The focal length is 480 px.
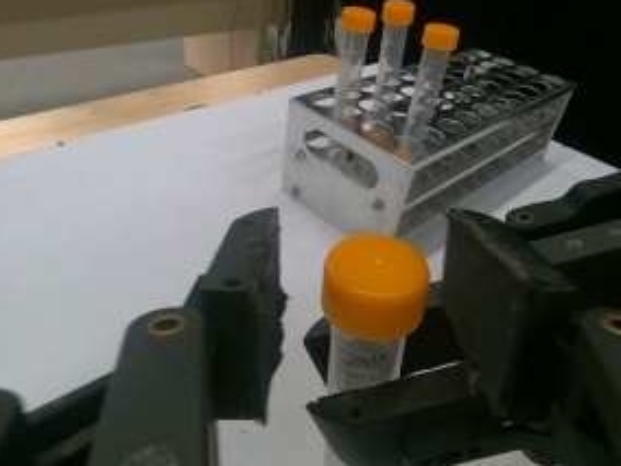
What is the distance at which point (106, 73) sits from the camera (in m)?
2.098

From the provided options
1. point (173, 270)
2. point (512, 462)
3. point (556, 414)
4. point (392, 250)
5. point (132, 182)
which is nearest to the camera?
point (556, 414)

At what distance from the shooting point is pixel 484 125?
318mm

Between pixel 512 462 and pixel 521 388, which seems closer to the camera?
pixel 521 388

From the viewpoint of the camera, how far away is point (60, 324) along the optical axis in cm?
24.5

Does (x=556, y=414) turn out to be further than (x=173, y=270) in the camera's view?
No

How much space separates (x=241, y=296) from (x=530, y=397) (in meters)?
0.048

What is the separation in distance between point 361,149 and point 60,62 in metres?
2.273

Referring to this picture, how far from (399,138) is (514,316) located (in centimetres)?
23.2

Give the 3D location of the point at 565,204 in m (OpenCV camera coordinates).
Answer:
(0.071, -0.008, 0.132)

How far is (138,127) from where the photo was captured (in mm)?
408

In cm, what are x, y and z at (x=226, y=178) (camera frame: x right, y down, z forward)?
(-6.4, -4.2, 36.6)

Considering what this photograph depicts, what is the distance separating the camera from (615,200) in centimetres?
12.6

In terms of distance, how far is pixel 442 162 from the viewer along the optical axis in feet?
0.987

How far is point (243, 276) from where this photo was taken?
77 mm

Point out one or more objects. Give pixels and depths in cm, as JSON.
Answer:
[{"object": "orange cap", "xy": [375, 307], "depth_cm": 8.7}]

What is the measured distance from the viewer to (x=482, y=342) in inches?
3.15

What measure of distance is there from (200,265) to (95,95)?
190.2 cm
